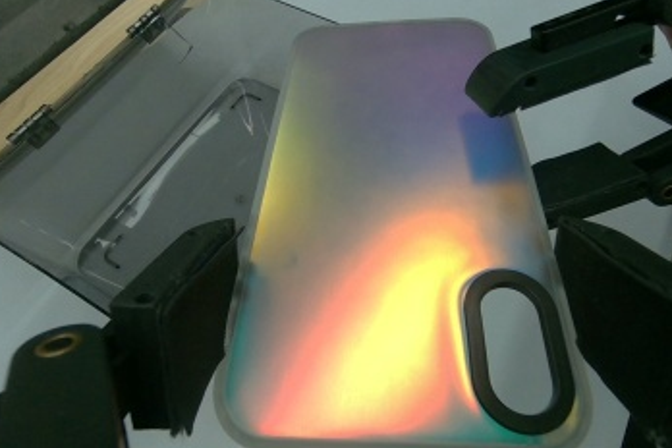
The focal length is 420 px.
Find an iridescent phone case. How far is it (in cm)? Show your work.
Location: (396, 232)
Endpoints: (248, 234), (547, 234)
Size in pixels = 547 - 248 = 299 px
Physical size ≈ 6.4 cm
Depth = focal length * physical size / size in pixels = 420 * 6.4 / 299 = 9.0 cm
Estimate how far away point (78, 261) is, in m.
0.316
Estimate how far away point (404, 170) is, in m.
0.098
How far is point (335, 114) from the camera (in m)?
0.115
